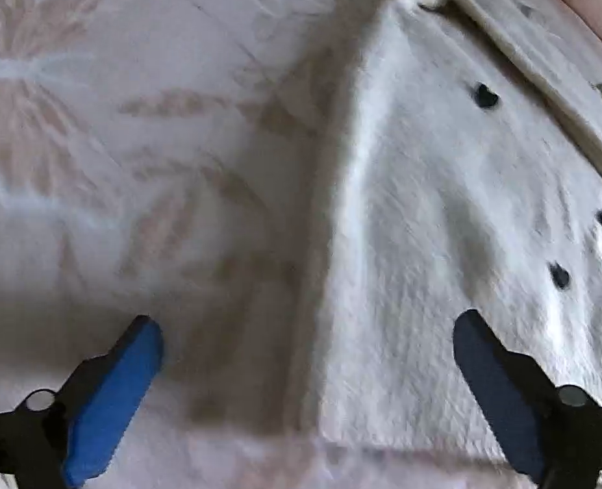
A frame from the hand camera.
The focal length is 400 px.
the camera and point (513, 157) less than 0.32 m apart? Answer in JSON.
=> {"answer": true}
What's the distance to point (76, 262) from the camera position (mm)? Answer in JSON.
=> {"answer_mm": 113}
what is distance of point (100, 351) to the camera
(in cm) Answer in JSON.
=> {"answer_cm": 10.8}
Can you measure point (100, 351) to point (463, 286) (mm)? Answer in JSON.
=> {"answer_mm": 151}
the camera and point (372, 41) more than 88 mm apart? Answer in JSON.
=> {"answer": true}
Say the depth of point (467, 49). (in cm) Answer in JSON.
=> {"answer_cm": 26.8}
